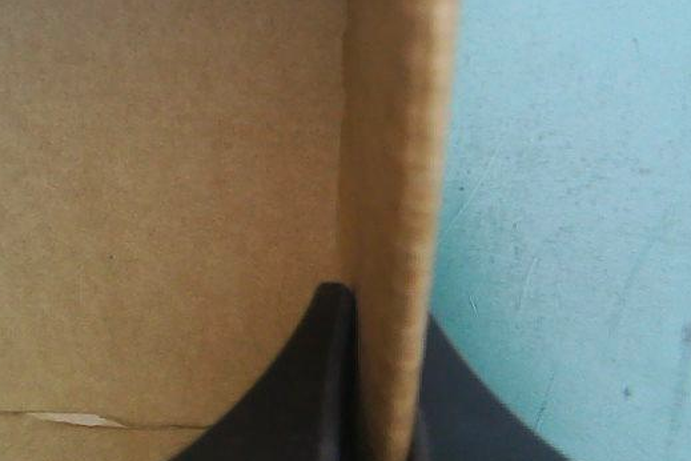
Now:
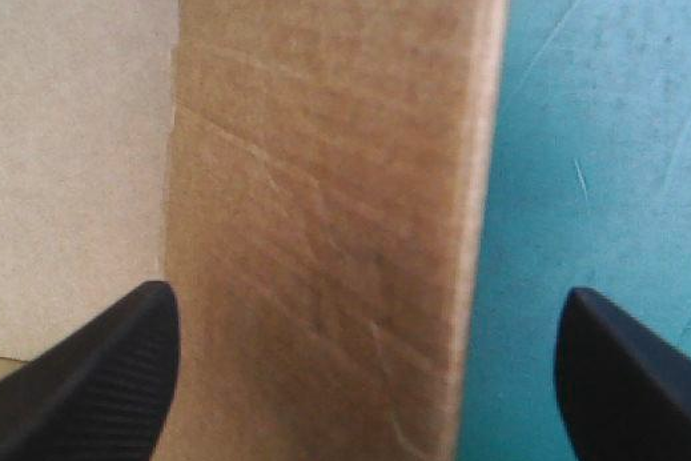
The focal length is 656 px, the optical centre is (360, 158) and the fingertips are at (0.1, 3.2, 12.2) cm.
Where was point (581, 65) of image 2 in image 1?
[469, 237]
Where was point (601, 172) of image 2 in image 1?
[484, 300]
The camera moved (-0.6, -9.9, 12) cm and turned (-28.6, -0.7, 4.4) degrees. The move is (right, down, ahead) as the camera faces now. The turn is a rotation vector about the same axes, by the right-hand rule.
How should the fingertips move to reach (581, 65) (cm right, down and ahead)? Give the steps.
Same point in image 1: (469, 237)
Lens distortion: small
With the camera's turn undone = (469, 237) rotated by (28.6, 0.7, -4.4) degrees = (478, -113)
Disparity in y = -113 - 65 = -178 px
Pixels from centre = -113 - 158 = -271 px
Depth = (focal length * move down - pixels from centre * move ahead) / disparity = (656 * (-9.9) - (-271) * 12) / (-178) = (-6494.4 - (-3252)) / (-178) = -3242.4 / (-178) = 18.2 cm
Right of the camera = (x - centre x) * depth / focal length = (581 - 360) * 18.2 / 656 = 6.1 cm
Down from the camera = (y - centre y) * depth / focal length = (65 - 158) * 18.2 / 656 = -2.6 cm
Offset = (right, down, depth) - fingertips = (6.1, -2.6, 18.2) - (0.1, 3.2, 12.2) = (6.0, -5.8, 6.0) cm
Between the fingers? no
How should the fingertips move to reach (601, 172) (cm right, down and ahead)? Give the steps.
Same point in image 1: (484, 300)
Lens distortion: small
With the camera's turn undone = (484, 300) rotated by (28.6, 0.7, -4.4) degrees = (493, -45)
Disparity in y = -45 - 172 = -217 px
Pixels from centre = -45 - 158 = -203 px
Depth = (focal length * move down - pixels from centre * move ahead) / disparity = (656 * (-9.9) - (-203) * 12) / (-217) = (-6494.4 - (-2436)) / (-217) = -4058.4 / (-217) = 18.7 cm
Right of the camera = (x - centre x) * depth / focal length = (601 - 360) * 18.7 / 656 = 6.9 cm
Down from the camera = (y - centre y) * depth / focal length = (172 - 158) * 18.7 / 656 = 0.4 cm
Offset = (right, down, depth) - fingertips = (6.9, 0.4, 18.7) - (0.1, 3.2, 12.2) = (6.8, -2.8, 6.5) cm
Between the fingers? no
